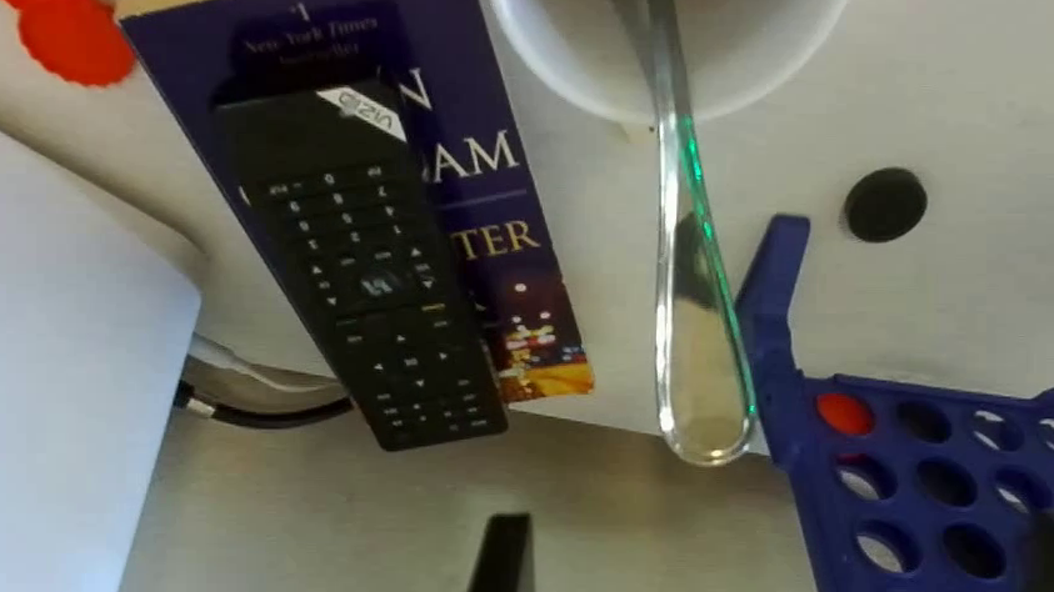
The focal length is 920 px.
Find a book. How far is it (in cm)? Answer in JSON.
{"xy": [236, 34], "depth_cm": 26.7}
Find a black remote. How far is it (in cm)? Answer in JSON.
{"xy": [325, 162], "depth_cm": 27.2}
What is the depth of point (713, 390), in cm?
20.8
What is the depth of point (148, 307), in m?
0.311
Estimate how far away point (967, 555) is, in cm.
33.9
